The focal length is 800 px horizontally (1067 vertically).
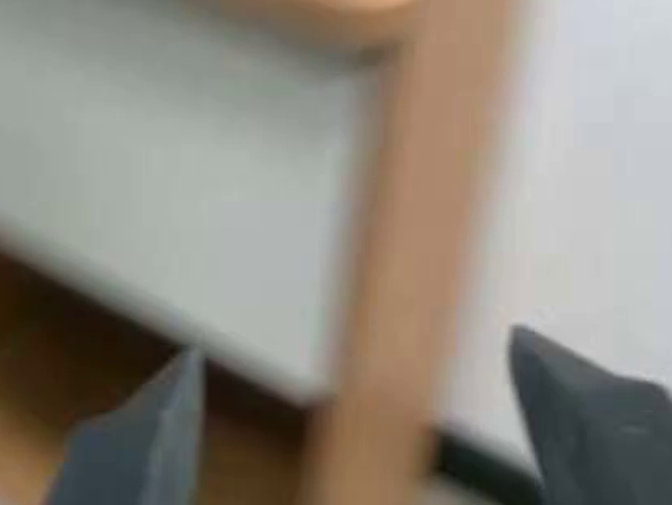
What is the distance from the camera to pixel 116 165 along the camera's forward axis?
1.400 ft

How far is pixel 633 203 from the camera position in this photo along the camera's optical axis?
662mm

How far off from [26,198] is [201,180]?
12.8 cm

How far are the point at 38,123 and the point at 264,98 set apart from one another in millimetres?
148

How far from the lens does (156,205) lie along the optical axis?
0.424 m

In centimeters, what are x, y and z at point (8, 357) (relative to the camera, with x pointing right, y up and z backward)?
(-29.8, -7.1, -70.8)

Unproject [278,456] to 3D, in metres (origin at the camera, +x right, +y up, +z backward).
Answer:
(-0.050, -0.134, -0.684)

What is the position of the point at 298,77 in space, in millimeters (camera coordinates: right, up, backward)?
(-17, 59, -363)

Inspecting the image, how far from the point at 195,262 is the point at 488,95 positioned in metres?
0.238

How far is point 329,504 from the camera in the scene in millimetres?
438

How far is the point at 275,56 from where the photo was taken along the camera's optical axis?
36.4cm

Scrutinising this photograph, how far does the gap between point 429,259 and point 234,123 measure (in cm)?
16.9

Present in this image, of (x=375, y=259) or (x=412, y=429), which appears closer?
(x=375, y=259)

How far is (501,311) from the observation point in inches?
29.09

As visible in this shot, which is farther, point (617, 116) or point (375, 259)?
point (617, 116)

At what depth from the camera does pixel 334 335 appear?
0.404m

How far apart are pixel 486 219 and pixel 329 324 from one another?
1.135ft

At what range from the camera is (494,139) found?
0.640 m

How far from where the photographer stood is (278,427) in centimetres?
71.0

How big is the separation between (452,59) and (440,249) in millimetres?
139
